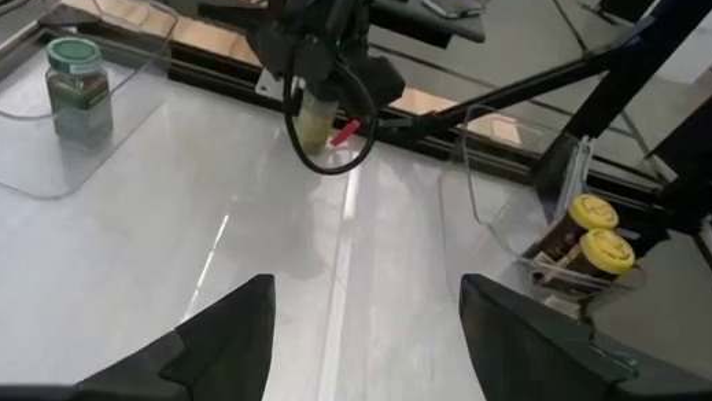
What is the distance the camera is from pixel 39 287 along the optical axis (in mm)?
351

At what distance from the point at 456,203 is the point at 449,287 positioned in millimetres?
146

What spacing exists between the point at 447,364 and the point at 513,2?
4075mm

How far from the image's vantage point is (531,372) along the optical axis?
7.6 cm

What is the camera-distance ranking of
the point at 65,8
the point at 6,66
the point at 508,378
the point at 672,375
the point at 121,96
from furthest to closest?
the point at 65,8, the point at 6,66, the point at 121,96, the point at 508,378, the point at 672,375

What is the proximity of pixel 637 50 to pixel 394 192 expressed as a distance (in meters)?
0.34

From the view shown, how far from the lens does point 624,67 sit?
0.57 m

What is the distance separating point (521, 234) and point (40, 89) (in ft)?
2.06

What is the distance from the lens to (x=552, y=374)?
0.231ft

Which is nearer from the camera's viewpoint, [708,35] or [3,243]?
[3,243]

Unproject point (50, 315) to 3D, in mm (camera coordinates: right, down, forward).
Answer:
(-248, 93, 340)

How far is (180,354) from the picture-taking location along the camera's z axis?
6.4 centimetres

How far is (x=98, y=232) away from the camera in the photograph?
40.5 centimetres

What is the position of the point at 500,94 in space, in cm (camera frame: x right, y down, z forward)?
(19.3, -14.3, 61.6)

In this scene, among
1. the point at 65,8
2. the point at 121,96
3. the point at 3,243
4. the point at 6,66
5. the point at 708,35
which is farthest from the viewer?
the point at 708,35

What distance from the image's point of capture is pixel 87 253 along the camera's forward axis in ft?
1.27

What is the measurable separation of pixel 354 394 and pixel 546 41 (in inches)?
141.97

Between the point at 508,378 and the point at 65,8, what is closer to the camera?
the point at 508,378

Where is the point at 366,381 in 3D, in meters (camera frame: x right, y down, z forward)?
(0.009, 0.161, 0.391)

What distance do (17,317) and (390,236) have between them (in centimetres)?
36.8

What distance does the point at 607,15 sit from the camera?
4.14 m

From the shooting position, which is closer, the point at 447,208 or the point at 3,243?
the point at 3,243

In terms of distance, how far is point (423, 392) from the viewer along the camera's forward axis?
1.319 feet
